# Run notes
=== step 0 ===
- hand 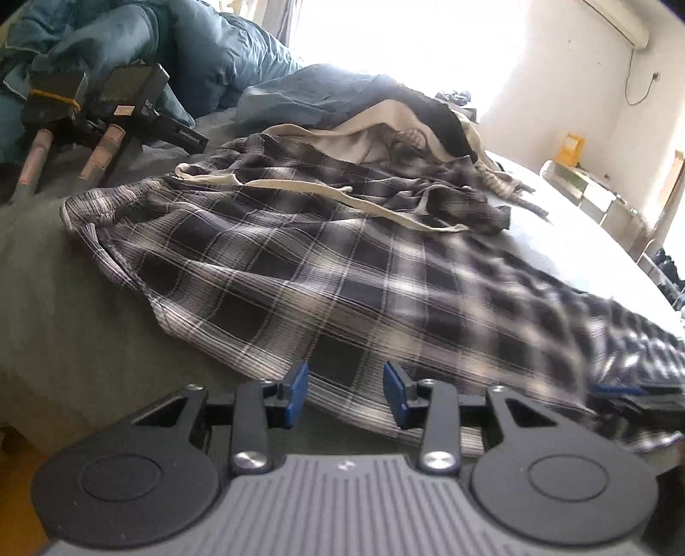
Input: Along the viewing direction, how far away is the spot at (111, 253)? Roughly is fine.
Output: 17 cm
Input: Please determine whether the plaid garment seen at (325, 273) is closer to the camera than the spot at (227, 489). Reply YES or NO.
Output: NO
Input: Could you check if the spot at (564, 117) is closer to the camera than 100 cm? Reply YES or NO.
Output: NO
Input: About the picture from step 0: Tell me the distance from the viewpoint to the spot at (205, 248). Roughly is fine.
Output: 20 cm
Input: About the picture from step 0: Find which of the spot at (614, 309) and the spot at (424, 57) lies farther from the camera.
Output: the spot at (424, 57)
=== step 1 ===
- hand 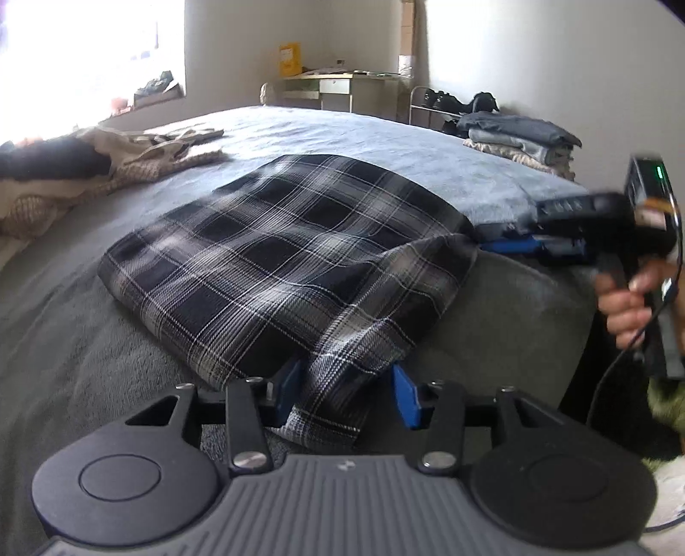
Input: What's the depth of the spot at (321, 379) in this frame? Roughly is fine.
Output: 15 cm
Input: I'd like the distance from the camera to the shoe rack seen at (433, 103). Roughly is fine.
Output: 155 cm
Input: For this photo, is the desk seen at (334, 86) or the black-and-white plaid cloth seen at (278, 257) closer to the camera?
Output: the black-and-white plaid cloth
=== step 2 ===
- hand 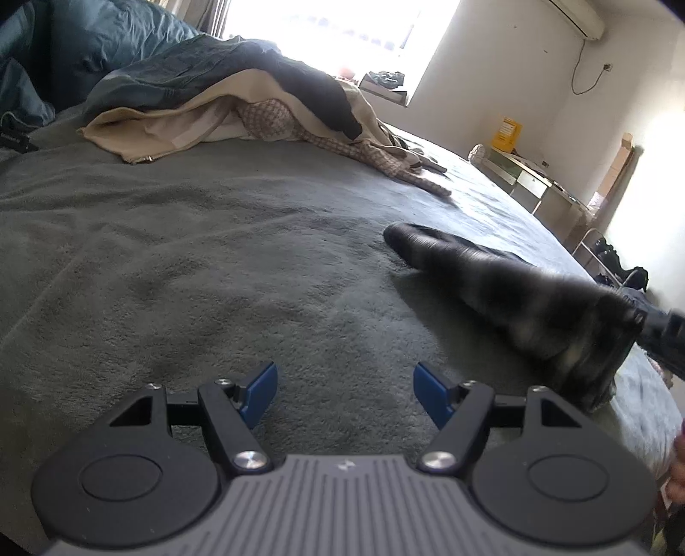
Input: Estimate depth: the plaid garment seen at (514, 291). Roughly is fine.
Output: 25 cm
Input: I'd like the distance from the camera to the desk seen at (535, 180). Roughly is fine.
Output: 169 cm
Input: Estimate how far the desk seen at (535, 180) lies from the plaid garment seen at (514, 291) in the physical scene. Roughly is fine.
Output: 194 cm
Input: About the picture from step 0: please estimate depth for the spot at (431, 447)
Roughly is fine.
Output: 6 cm
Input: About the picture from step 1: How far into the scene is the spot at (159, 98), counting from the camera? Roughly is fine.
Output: 169 cm
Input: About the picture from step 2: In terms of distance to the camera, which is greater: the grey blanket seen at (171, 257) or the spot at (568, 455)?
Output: the grey blanket seen at (171, 257)
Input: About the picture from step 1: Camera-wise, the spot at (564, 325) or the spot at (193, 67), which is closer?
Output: the spot at (564, 325)
